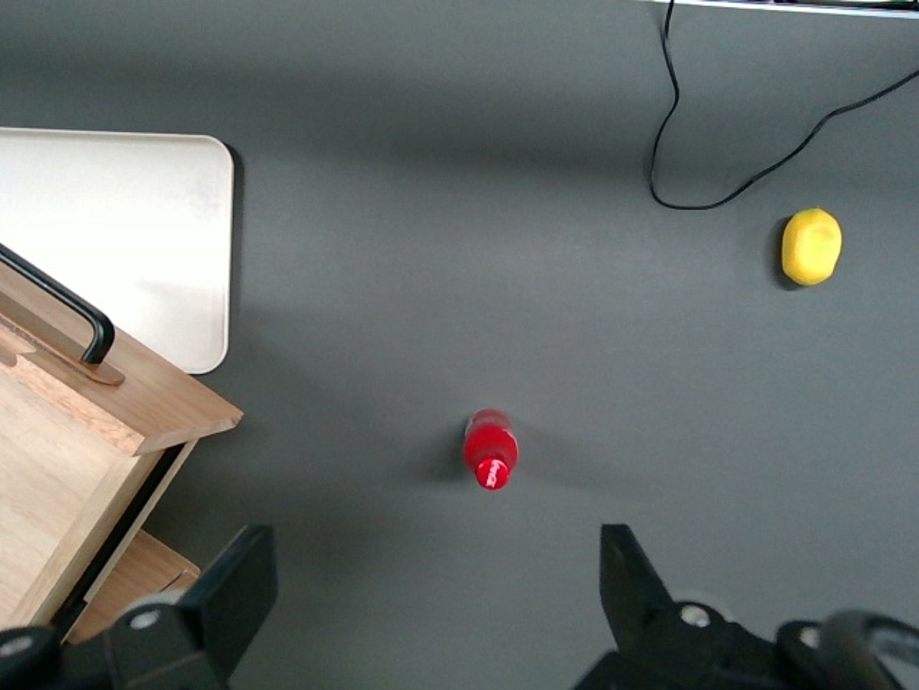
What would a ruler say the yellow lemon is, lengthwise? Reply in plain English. Probably 0.082 m.
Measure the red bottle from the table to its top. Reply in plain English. Its top is 0.191 m up.
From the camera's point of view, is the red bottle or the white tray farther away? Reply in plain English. The white tray, by depth.
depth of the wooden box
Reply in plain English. The depth is 0.427 m.
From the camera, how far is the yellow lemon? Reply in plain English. 0.587 m, roughly.
